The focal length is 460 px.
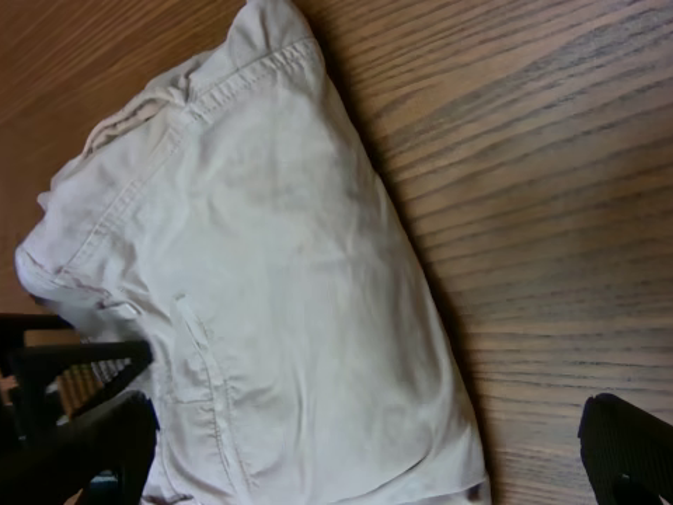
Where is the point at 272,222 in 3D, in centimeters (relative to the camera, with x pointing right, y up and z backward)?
(-3.2, 1.5, -23.2)

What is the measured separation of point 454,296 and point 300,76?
13.1 cm

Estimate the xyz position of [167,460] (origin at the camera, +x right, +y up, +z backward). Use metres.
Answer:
(-0.116, -0.144, -0.320)

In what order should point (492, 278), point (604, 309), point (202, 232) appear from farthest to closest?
point (202, 232) → point (492, 278) → point (604, 309)

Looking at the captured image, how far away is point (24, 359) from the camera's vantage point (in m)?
0.26

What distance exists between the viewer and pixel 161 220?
0.27 m

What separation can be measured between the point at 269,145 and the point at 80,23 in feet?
0.66

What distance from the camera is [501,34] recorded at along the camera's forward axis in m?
0.19

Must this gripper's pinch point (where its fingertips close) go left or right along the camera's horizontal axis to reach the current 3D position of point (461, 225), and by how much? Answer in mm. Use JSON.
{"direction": "right", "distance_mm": 55}

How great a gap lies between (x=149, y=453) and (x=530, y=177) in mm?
176

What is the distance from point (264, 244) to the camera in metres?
0.24

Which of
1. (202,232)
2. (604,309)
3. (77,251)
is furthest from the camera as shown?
(77,251)

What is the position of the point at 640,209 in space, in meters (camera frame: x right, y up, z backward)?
(0.124, 0.017, -0.177)

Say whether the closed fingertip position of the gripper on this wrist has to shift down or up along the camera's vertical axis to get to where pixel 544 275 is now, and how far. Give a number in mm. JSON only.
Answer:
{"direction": "up", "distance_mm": 24}

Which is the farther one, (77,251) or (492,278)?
(77,251)

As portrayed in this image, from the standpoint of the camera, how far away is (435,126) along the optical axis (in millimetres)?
212

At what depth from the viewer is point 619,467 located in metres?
0.08

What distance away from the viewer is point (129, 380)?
0.997 ft

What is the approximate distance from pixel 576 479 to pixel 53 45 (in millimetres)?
435

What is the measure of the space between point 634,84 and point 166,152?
0.23 metres

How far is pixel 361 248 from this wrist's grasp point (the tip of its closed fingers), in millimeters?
124

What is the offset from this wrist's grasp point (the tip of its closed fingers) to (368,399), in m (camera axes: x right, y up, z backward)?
(0.009, -0.037, -0.128)

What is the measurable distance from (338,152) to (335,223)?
3.3cm

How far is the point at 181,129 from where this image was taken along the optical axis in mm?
249

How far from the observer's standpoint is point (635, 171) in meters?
0.17

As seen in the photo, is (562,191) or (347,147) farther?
(347,147)
